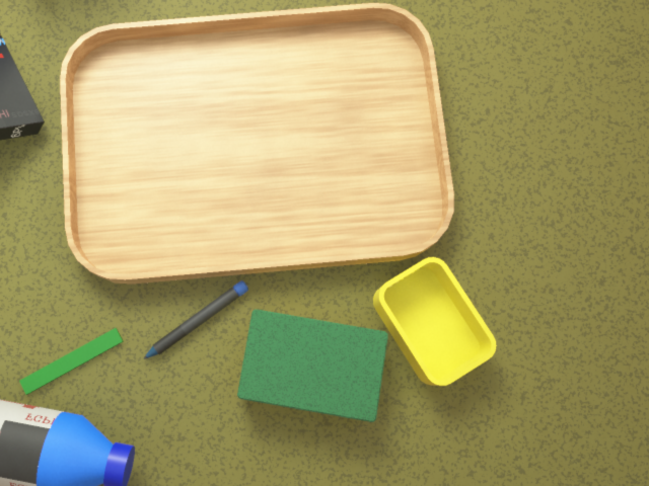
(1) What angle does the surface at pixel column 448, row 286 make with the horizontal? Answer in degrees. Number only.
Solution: 88
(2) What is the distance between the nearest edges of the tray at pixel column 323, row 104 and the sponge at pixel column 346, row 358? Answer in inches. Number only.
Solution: 1.2
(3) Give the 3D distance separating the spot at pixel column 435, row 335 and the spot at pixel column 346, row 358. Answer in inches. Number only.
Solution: 3.2
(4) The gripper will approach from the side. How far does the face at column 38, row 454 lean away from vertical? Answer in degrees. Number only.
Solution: 86
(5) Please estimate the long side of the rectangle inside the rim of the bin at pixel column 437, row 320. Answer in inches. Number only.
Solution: 3.0
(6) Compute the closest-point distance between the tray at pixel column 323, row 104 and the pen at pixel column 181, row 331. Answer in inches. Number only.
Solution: 0.2
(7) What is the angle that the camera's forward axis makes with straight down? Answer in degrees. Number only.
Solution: 12
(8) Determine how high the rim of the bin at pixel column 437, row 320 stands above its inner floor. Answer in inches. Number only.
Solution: 1.2
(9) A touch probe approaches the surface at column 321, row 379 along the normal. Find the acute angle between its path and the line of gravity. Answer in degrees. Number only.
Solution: 0
